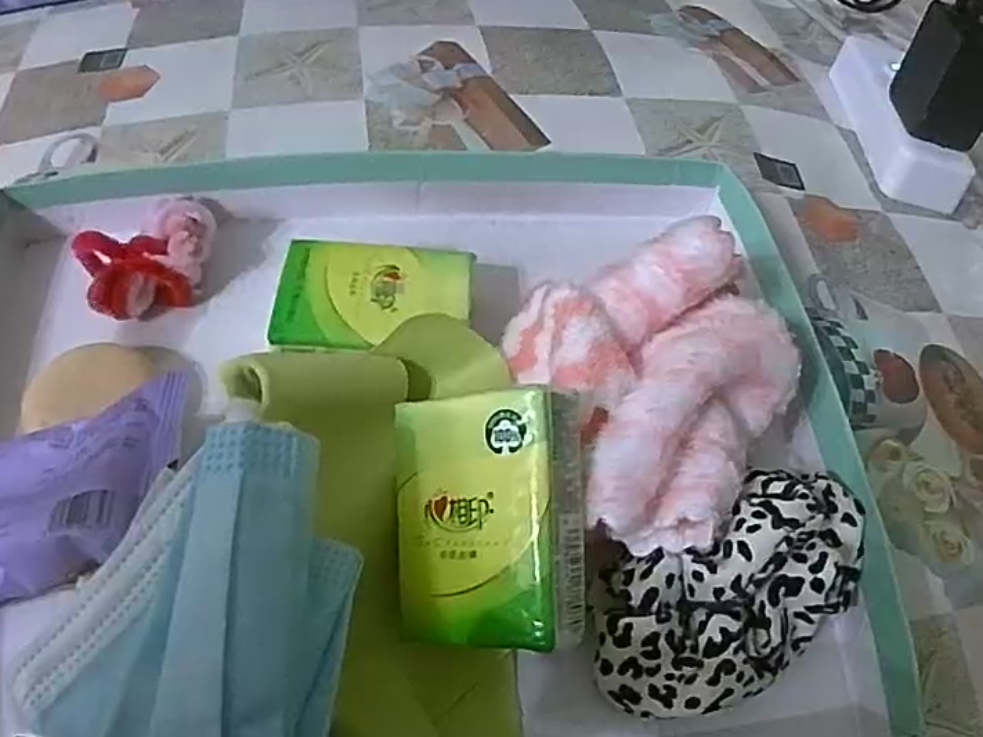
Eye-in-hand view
(1) If this photo were rotated a quarter turn counterclockwise, would the face mask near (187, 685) end up below or above the green tissue pack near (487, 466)?
A: below B: above
Solution: A
(2) Would pulling the face mask to the left bring it closer to the centre of the photo?
A: no B: yes
Solution: A
(3) If y coordinates were measured upward from the bottom edge of the photo, which of the face mask or the green tissue pack would have the smaller y?
A: the green tissue pack B: the face mask
Solution: B
(4) A curtain is raised over the photo from its bottom edge. Which of the green tissue pack or the face mask gets covered first?
A: the face mask B: the green tissue pack
Solution: A
